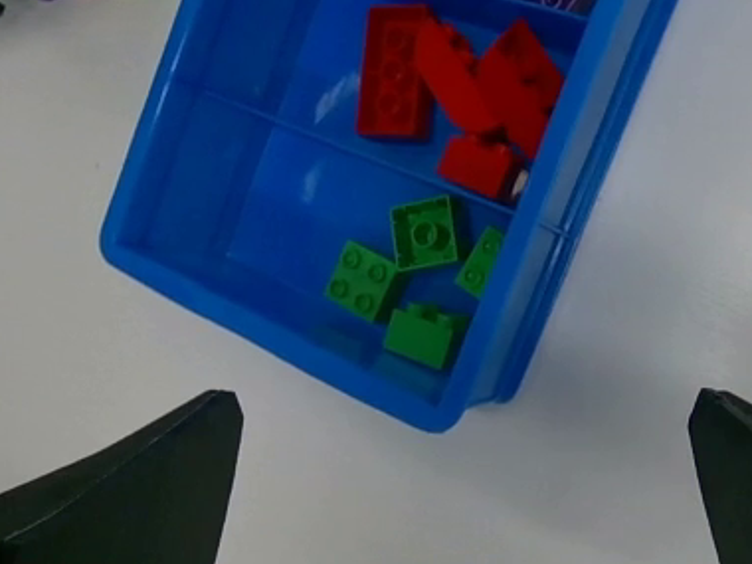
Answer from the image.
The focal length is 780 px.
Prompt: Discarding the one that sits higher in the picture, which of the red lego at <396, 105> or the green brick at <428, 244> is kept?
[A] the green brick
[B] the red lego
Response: A

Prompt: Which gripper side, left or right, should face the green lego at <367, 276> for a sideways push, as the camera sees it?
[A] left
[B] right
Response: A

